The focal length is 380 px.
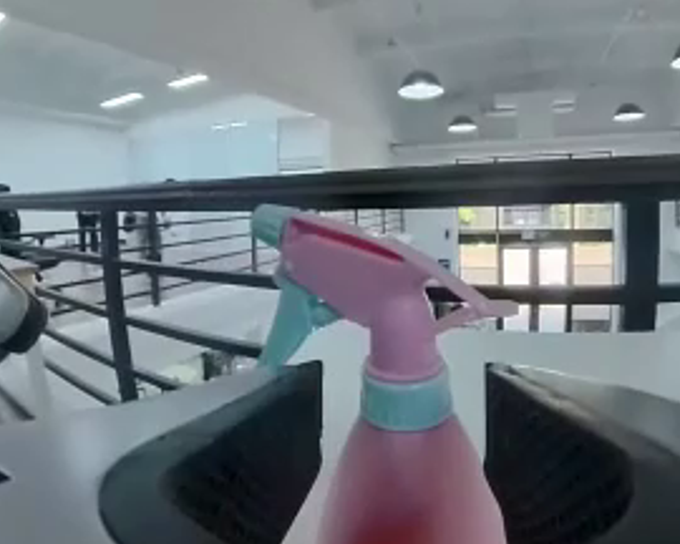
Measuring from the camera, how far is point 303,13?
8.935ft

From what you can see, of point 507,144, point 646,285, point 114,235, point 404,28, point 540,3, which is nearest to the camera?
point 646,285

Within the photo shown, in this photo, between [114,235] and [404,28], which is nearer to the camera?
[114,235]

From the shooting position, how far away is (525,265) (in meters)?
4.530

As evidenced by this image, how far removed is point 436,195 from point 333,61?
3.326m

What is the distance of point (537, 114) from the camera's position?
11.911 feet

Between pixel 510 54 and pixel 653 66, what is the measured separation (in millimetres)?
1686

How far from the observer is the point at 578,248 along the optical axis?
13.508 feet

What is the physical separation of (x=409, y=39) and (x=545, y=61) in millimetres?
1490

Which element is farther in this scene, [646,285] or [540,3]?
[540,3]

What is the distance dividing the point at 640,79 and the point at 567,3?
5.197ft

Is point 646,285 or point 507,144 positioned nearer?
point 646,285

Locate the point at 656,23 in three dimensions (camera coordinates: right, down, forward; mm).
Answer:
(2816, -2117, 2194)

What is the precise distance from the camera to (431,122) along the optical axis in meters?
4.315

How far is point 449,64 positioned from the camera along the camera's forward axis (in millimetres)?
3489

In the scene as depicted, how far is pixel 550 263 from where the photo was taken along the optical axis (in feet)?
14.307

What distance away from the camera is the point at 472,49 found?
3167 millimetres

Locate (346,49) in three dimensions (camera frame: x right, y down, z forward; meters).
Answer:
(0.012, -2.184, 3.333)

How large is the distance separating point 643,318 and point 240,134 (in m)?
4.437

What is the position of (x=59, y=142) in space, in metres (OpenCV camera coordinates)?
(-3.526, -1.414, 4.064)

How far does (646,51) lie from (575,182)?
398.7 centimetres

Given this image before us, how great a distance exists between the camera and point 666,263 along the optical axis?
3741 mm

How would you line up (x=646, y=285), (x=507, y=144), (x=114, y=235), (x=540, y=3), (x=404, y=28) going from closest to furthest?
1. (x=646, y=285)
2. (x=114, y=235)
3. (x=540, y=3)
4. (x=404, y=28)
5. (x=507, y=144)
